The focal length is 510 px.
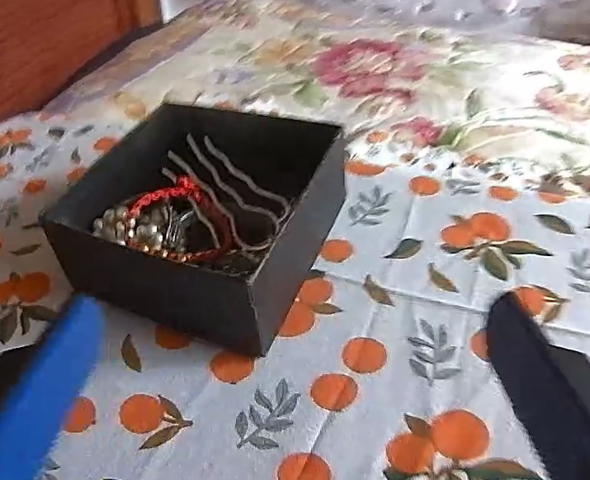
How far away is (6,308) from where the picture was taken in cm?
26.9

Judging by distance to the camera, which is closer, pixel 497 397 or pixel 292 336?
pixel 497 397

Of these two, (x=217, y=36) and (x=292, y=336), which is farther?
(x=217, y=36)

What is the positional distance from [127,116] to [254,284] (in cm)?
78.7

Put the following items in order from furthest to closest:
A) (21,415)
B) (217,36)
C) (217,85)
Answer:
(217,36)
(217,85)
(21,415)

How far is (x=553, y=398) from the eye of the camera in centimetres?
8.1

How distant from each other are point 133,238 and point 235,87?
839 mm

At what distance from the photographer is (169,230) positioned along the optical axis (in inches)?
10.67

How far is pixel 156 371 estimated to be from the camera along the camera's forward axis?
0.779ft

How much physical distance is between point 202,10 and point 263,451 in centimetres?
138.0

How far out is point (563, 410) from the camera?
7.7cm

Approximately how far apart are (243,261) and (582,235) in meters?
0.205

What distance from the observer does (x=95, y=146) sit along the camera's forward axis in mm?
398

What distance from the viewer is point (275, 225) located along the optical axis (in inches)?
11.16

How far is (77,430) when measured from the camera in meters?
0.212

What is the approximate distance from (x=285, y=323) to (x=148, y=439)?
3.55 inches

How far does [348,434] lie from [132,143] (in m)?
0.209

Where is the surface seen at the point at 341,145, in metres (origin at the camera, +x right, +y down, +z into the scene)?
(0.026, -0.053, 0.282)

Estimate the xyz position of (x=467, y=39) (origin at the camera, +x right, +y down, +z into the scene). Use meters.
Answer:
(0.450, -0.505, 1.185)

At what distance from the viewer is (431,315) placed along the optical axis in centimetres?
25.2

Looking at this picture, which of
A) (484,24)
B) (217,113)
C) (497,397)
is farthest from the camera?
(484,24)

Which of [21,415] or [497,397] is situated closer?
[21,415]

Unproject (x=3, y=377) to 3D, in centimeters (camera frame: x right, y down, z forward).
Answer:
(-5.3, 2.7, 8.1)
